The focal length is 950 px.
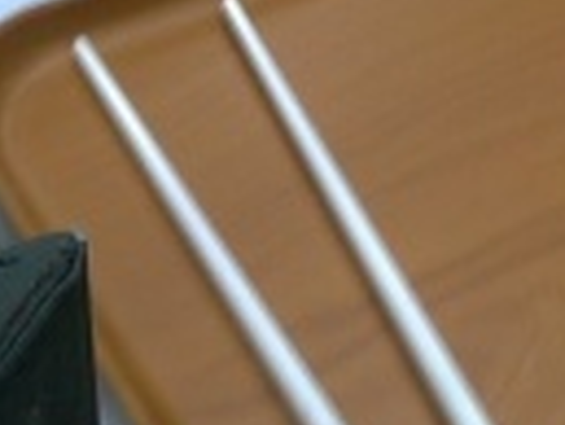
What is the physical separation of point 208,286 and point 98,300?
0.071 ft

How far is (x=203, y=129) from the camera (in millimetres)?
219

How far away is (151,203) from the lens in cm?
20.4

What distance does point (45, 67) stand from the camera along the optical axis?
228 mm

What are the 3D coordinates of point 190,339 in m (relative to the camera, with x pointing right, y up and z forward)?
(-0.018, -0.024, 0.182)

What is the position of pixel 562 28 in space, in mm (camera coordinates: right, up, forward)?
(74, 49, 252)

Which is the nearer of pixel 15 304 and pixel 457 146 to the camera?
pixel 15 304

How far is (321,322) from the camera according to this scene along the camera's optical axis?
187 millimetres

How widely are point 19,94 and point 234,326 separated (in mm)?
81

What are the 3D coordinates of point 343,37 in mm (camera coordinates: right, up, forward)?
(16, 45, 244)

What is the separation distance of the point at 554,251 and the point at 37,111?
4.71 inches

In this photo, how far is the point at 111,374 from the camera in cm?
16.7

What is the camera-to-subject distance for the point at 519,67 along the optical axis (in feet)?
0.79

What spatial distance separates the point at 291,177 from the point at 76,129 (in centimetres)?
5.0

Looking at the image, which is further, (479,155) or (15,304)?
(479,155)

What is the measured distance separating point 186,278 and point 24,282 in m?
0.10

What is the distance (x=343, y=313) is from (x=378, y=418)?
0.02m

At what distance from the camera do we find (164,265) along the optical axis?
193mm

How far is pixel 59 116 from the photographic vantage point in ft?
0.72

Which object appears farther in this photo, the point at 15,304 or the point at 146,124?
the point at 146,124

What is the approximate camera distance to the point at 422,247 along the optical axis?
20.0cm
